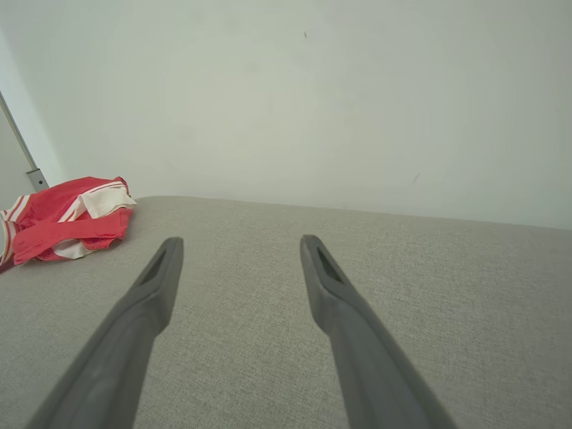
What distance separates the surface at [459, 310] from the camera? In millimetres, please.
233 millimetres.

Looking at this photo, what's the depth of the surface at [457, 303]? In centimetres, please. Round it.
24 centimetres.

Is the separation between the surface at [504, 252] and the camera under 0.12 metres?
No.

